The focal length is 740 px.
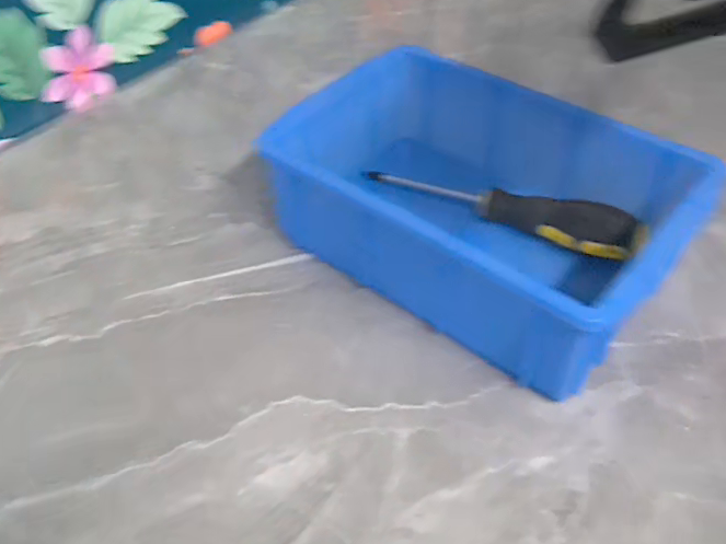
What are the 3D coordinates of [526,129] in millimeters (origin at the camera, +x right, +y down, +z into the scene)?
(92, -77, 435)

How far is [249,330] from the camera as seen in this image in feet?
1.241

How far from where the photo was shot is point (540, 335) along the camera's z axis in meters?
0.332

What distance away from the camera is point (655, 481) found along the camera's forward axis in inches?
12.48

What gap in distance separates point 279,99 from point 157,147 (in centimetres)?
10.0

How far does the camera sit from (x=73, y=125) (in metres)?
0.519

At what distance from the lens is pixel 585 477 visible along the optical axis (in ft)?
1.042

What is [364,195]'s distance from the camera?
0.361 metres

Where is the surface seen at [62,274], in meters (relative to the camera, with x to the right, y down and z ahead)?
(-0.173, 0.001, 0.409)

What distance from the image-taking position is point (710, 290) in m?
0.400

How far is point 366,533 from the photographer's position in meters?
0.298

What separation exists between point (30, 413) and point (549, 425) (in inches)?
9.51

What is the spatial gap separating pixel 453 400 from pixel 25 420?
201 mm

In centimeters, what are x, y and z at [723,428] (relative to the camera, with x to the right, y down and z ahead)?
(15.8, 6.5, 33.7)

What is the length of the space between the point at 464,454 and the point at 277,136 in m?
0.192

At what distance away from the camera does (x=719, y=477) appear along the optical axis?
31.8 centimetres

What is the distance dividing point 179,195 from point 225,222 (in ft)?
0.139

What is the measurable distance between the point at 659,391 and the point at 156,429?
234mm
